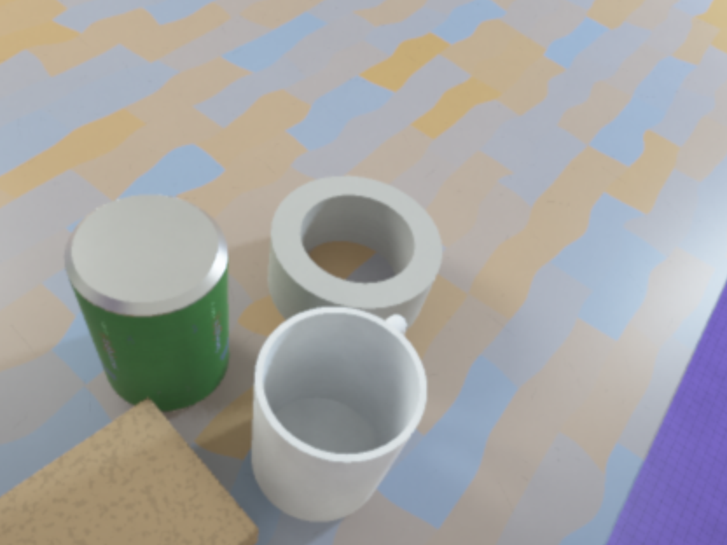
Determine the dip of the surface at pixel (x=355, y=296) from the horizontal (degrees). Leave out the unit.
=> 0
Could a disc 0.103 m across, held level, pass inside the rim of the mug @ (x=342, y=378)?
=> No
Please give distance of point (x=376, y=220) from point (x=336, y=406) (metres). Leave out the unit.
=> 0.139
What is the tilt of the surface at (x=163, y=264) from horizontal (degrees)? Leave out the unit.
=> 0
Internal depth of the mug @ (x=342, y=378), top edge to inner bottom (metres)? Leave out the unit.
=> 0.094
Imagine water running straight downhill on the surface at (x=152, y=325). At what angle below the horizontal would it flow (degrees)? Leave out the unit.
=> 90
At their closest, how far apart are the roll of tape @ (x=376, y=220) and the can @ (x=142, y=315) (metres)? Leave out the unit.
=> 0.042
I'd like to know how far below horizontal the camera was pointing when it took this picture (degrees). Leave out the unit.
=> 50
